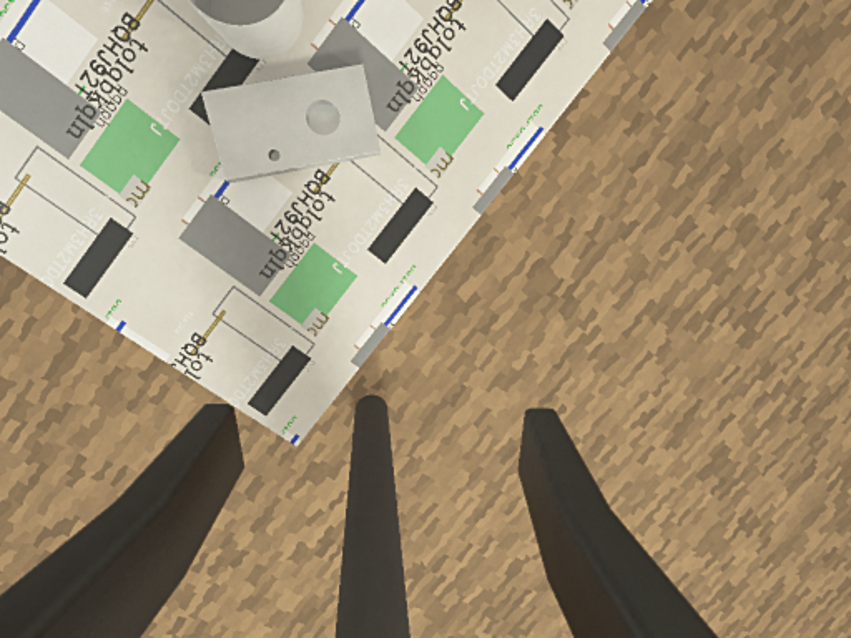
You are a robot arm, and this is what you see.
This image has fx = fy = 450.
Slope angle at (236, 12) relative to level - 0 deg
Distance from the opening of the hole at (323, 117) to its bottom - 0.5 inches
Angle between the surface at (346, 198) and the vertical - 90 deg
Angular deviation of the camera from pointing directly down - 13 deg
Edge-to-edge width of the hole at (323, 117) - 1.1 inches
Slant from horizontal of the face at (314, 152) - 0 deg
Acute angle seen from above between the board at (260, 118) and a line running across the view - 11 deg
